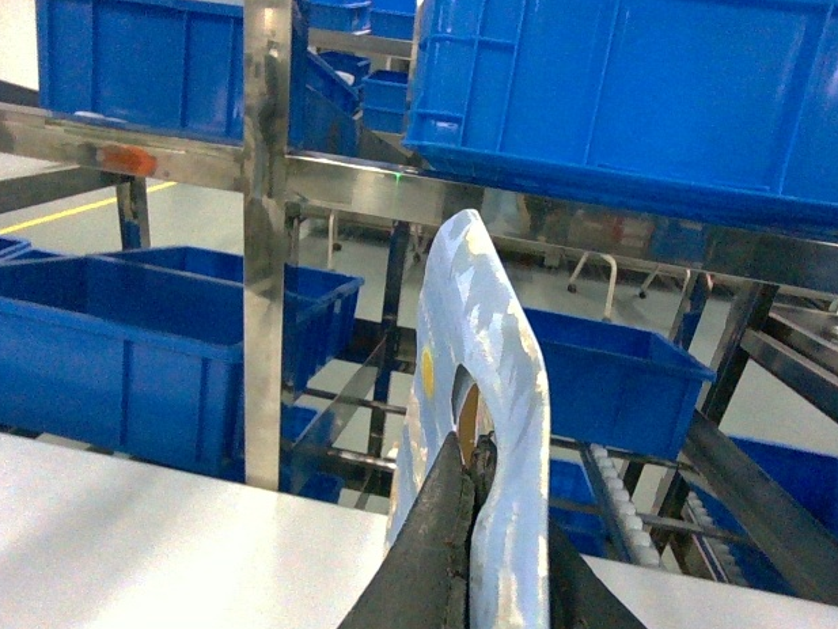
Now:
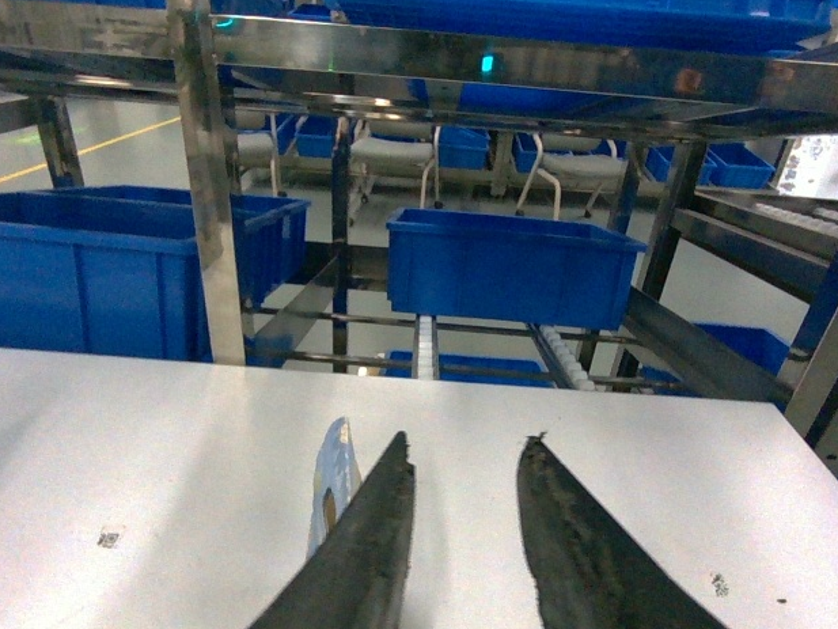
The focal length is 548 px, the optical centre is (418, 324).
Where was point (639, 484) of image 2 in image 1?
out of view
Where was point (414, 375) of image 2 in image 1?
hidden
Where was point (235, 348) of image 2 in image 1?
[269, 472]
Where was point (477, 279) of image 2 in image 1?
hidden
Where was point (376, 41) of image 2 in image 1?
[454, 197]
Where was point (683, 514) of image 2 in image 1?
out of view
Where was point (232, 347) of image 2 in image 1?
[266, 470]
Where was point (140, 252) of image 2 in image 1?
[187, 354]
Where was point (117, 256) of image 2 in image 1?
[164, 355]
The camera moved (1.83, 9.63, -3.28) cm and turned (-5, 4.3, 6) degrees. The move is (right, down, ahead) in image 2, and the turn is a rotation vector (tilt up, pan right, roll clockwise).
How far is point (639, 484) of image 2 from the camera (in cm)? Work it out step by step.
Same point in image 1: out of view, so can't triangulate
Depth by eye ≈ 49.6 cm
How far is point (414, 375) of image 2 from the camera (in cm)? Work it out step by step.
Same point in image 1: hidden, so can't triangulate
Depth by eye ≈ 82.0 cm
